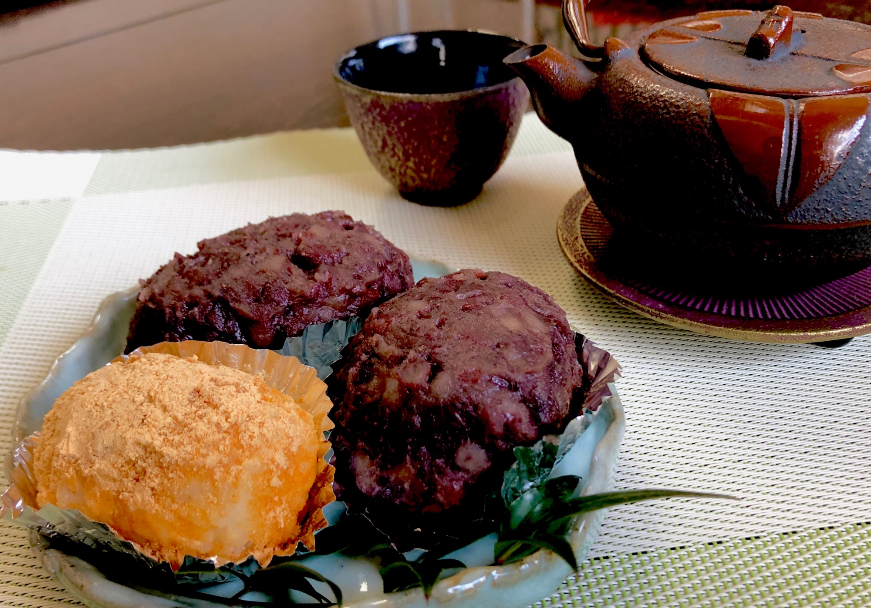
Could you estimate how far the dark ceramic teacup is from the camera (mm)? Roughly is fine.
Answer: 375 mm
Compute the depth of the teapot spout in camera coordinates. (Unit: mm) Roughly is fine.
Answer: 314 mm
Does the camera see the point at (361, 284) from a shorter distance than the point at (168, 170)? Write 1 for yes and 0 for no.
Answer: 1
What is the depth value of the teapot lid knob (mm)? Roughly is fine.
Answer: 288 mm
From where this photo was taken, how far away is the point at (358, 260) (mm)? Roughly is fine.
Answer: 296 mm
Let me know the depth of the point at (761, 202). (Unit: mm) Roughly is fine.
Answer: 276 mm
